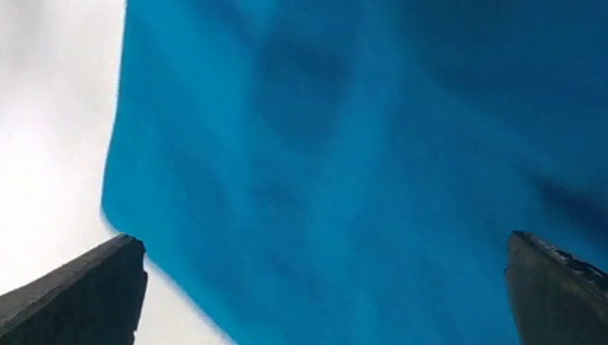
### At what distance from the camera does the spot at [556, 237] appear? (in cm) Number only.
15.4

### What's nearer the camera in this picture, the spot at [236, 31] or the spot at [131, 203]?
spot at [236, 31]

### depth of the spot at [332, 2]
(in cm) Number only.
18.4

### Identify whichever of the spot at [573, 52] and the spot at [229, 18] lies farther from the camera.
spot at [229, 18]

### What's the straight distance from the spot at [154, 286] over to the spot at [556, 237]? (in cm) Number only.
17.8

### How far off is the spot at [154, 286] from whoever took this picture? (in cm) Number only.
27.3

